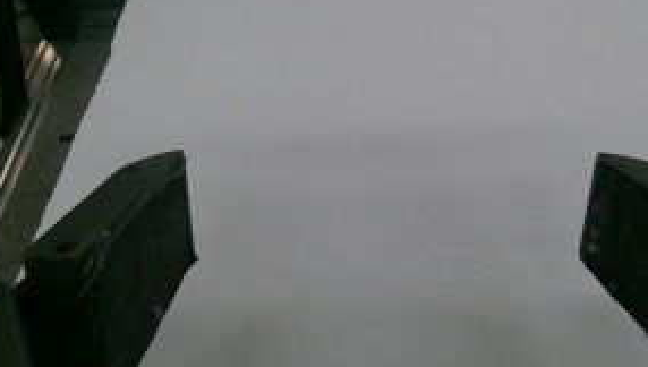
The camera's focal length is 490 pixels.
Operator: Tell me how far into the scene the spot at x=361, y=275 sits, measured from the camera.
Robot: About 13.8 centimeters.
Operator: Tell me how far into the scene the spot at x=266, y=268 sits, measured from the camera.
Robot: About 14.2 centimeters.
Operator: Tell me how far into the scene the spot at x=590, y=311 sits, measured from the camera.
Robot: About 12.5 centimeters.
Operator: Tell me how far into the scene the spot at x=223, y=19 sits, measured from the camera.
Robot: About 20.7 centimeters.
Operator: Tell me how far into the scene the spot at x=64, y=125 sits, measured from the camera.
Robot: About 114.3 centimeters.
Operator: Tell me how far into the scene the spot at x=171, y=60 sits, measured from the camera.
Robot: About 19.5 centimeters.
